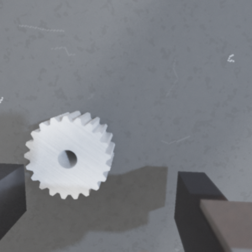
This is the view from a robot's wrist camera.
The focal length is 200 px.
What's the distance to the spot at pixel (41,196) from the camera position in millimeters? Number only.
115
depth of the gear at (63,163)
Use millimeters. Number only.
92
Camera-to-spot at pixel (239,138) range in millimeters? Number only.
106
